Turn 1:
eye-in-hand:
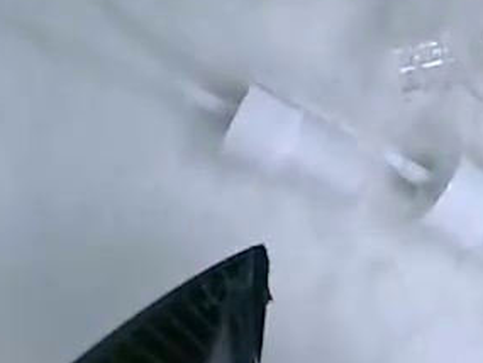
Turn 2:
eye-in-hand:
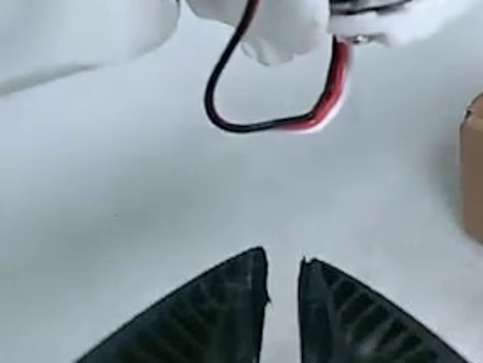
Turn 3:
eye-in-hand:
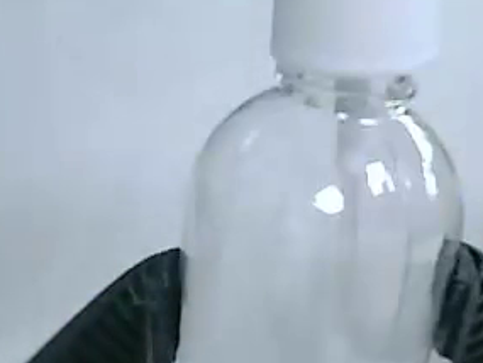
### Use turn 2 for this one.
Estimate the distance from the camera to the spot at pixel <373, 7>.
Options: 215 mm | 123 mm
123 mm

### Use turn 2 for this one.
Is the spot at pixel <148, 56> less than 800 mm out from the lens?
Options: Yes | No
Yes

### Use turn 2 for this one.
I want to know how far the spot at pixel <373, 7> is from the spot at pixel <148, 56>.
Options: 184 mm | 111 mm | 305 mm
305 mm

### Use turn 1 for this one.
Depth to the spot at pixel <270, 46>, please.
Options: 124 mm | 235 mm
235 mm

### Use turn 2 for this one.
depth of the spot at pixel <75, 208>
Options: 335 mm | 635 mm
335 mm

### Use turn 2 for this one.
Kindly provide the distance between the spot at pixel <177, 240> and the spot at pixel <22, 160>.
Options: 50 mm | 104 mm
104 mm

